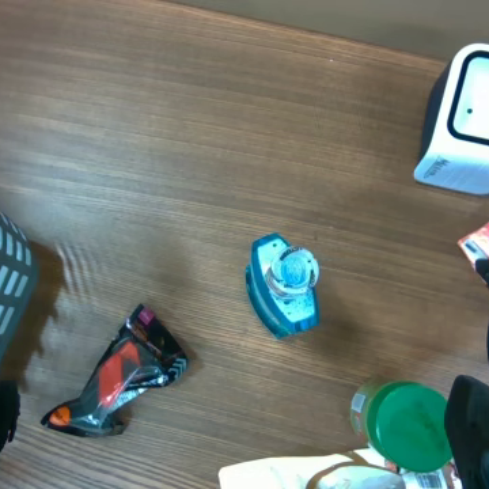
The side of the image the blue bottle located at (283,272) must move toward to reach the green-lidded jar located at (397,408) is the right.
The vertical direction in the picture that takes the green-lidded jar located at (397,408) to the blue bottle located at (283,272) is up.
